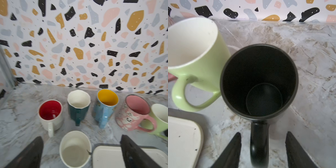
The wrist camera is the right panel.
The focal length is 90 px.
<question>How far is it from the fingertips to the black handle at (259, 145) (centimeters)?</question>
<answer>1</answer>
